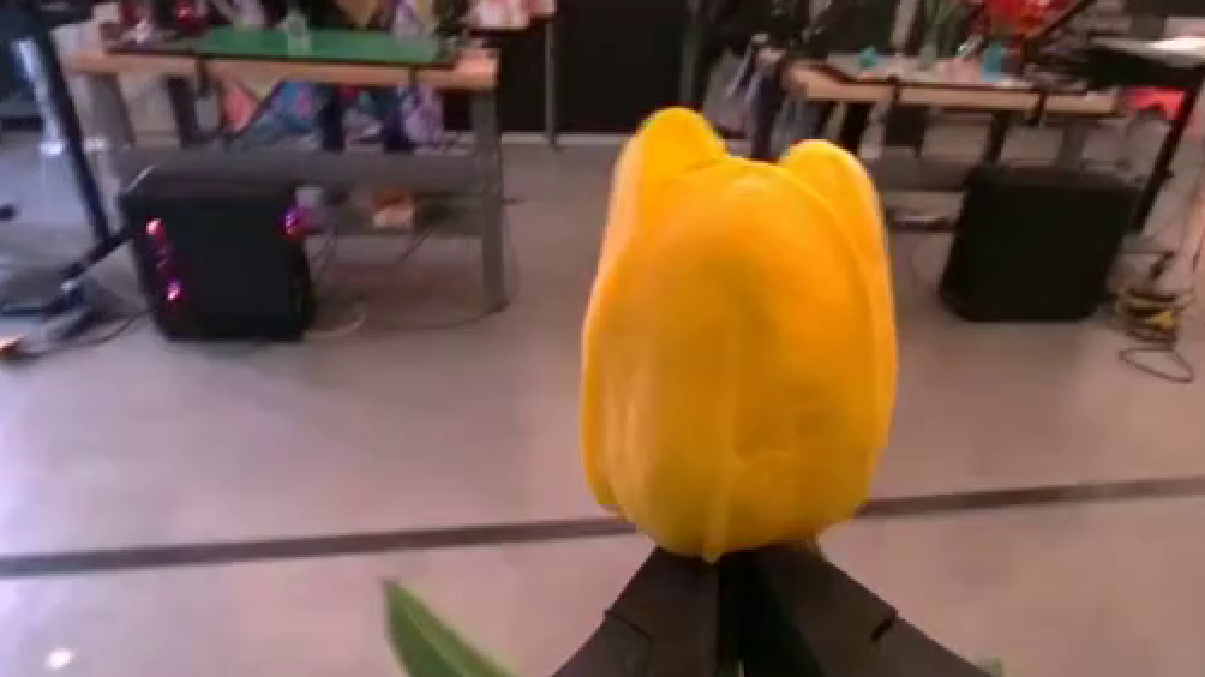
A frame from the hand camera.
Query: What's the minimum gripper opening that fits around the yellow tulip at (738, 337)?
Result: roughly 3.5 centimeters
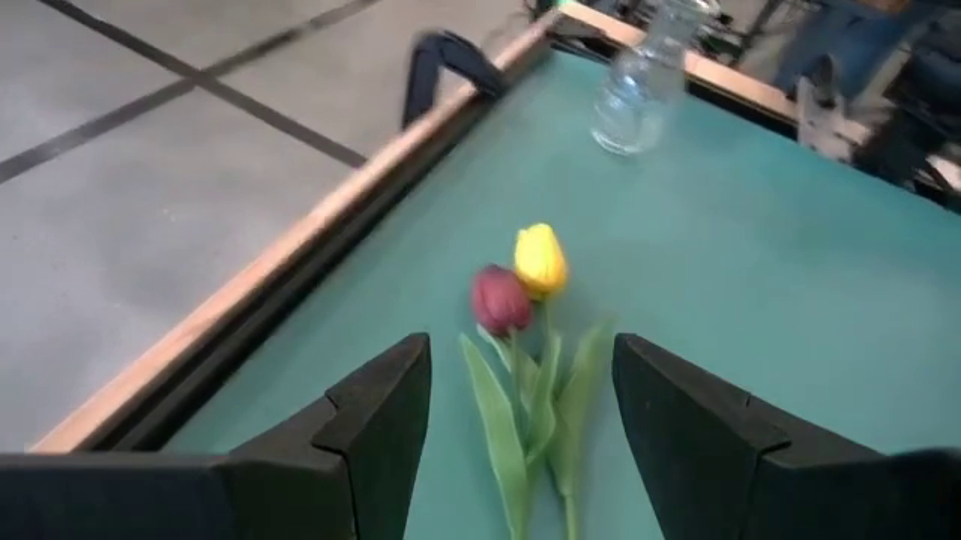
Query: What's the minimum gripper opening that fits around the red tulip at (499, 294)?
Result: roughly 3.4 centimeters
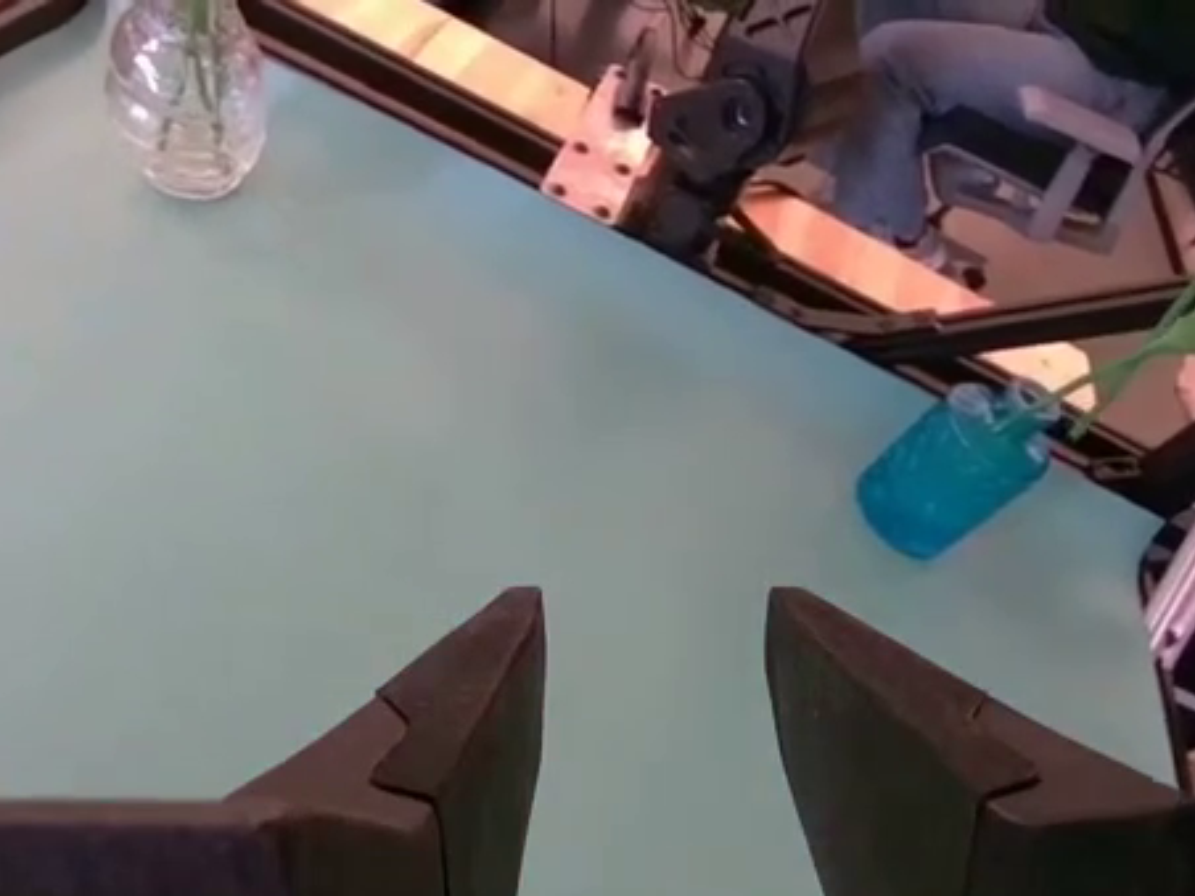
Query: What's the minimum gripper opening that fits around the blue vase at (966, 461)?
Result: roughly 6.1 centimeters
